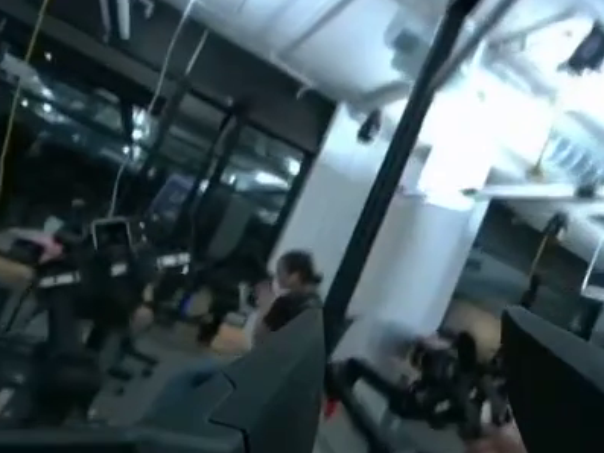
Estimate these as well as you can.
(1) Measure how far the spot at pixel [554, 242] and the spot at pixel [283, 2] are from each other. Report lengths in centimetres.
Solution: 382.6
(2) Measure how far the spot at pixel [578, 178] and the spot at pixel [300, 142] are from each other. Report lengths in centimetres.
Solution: 285.9
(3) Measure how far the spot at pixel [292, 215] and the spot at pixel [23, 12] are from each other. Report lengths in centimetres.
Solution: 291.2
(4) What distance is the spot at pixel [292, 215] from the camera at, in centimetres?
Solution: 540.3
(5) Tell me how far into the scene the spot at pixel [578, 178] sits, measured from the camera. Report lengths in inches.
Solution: 150.4
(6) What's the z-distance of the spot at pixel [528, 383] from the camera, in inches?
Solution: 3.3
